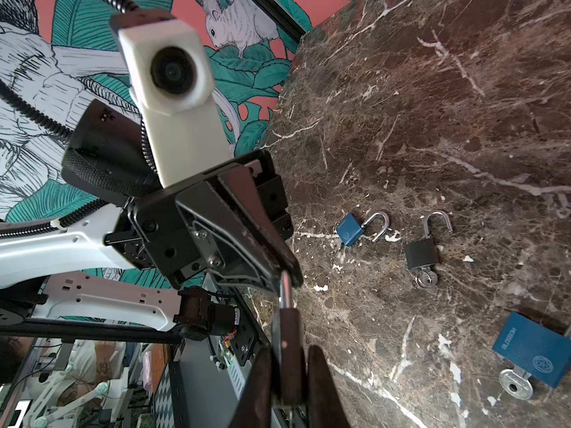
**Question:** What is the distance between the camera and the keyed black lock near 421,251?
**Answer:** Somewhere near 10.4 in.

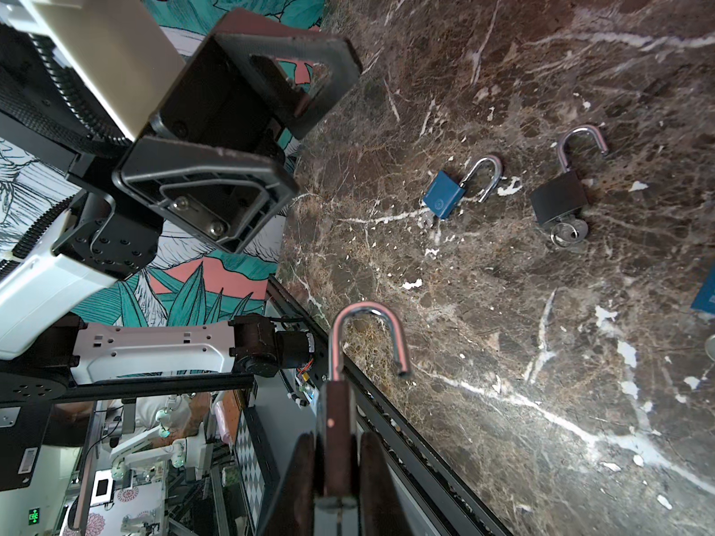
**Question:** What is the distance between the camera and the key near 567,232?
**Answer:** Somewhere near 9.1 in.

